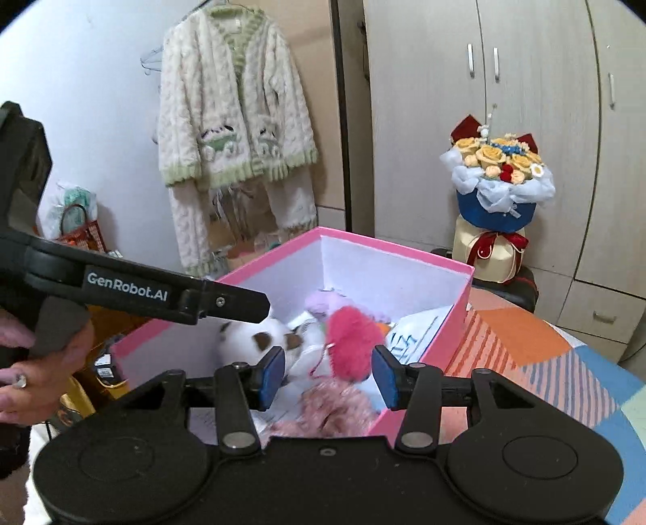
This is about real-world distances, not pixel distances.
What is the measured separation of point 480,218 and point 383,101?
18.77 inches

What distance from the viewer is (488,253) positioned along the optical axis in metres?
0.633

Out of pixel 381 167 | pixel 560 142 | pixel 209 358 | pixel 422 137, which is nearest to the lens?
pixel 209 358

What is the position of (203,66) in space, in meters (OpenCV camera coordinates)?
(-0.369, -0.658, 0.671)

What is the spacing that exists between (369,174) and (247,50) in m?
0.680

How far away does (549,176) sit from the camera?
49.1 cm

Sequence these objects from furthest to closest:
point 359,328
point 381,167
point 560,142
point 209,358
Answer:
point 381,167 → point 560,142 → point 209,358 → point 359,328

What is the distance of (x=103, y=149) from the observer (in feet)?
3.154

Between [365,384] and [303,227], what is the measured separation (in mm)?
1034

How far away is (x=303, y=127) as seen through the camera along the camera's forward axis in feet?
3.088

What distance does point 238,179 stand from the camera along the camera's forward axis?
867mm

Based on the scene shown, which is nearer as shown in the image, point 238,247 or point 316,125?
point 316,125

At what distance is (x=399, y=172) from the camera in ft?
2.848

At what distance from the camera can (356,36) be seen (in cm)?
86.7

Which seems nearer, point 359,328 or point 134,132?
point 359,328

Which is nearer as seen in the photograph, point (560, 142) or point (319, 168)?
point (560, 142)

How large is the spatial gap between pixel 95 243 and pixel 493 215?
131.1cm

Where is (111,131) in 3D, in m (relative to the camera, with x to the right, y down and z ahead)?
(-0.960, -0.684, 0.955)

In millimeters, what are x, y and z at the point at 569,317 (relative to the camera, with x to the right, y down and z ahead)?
(813, 107, 758)

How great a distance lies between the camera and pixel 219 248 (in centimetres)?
141.5

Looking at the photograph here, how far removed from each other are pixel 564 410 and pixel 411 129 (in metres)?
0.811

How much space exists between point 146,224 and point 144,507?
153.8cm

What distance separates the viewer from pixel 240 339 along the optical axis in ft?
0.889
